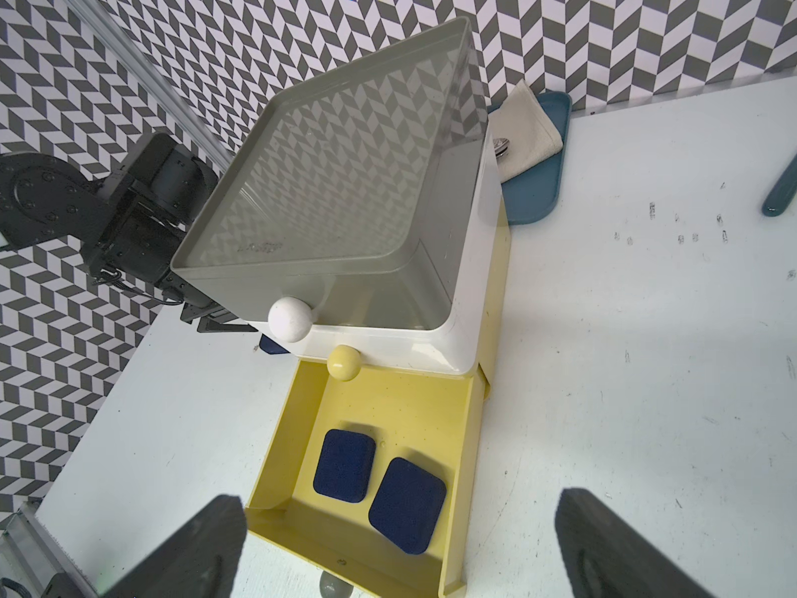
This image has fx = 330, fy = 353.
Need depth of the dark blue tray @ (541,176) from the camera. No need to be exact. The dark blue tray @ (541,176) sits about 16 inches away.
How much should the hand move in the plane perpendicular to the gripper's axis to point right at the dark blue tray @ (541,176)? No need to be exact. Shift 8 inches right and 2 inches up.
